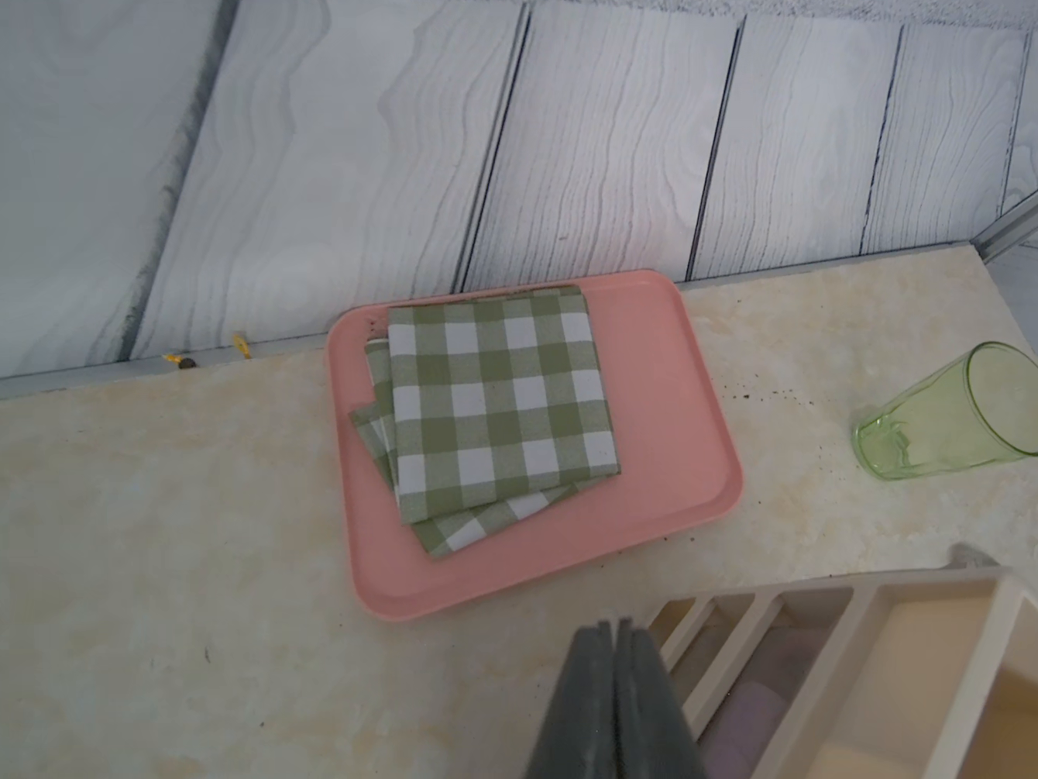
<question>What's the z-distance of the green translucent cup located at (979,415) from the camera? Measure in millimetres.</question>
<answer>364</answer>
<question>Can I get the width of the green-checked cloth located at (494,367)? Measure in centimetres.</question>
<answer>15.7</answer>
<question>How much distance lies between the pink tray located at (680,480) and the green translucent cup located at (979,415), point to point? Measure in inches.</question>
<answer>8.5</answer>
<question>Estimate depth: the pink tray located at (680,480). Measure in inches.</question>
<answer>16.7</answer>
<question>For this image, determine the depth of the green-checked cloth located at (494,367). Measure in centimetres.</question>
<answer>40.5</answer>
